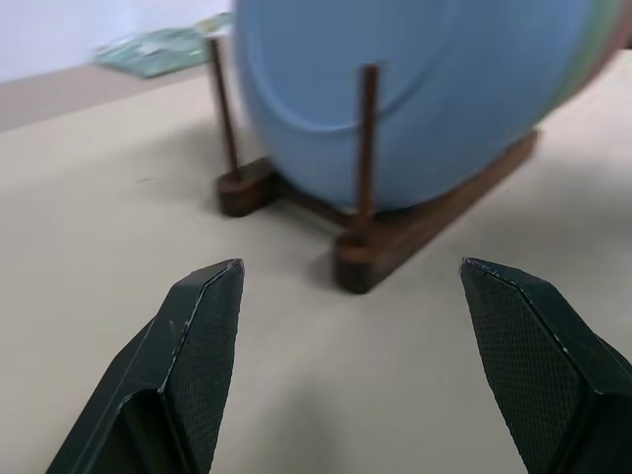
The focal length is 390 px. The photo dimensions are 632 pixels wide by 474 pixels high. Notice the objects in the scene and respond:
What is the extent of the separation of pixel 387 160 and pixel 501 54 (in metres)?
0.056

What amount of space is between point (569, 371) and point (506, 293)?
0.070 ft

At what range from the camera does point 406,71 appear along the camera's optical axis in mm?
152

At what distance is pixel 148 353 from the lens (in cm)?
6.3

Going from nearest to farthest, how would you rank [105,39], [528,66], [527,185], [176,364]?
[176,364] < [528,66] < [527,185] < [105,39]

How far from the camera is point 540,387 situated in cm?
6.9

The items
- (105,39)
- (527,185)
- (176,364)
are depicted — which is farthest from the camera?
(105,39)

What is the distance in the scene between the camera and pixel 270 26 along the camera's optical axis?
7.91 inches

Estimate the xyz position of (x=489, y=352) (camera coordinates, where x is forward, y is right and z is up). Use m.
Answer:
(0.090, 0.040, -0.026)

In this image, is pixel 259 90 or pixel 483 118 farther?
pixel 259 90

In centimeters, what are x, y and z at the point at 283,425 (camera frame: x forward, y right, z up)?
(12.3, -1.1, -5.9)

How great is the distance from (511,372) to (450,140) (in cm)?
10.3

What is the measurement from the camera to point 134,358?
6.3cm

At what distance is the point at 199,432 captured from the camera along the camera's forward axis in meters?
0.068

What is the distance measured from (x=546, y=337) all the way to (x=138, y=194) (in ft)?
0.803

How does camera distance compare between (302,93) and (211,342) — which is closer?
(211,342)

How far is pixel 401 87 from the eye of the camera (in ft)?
0.503

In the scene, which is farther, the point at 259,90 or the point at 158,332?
the point at 259,90

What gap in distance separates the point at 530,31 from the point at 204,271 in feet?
0.442

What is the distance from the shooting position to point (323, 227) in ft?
0.725

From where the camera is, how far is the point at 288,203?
9.46 inches

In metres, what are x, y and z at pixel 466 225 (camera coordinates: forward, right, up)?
(0.219, 0.084, 0.008)

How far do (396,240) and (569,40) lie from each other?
0.330 ft
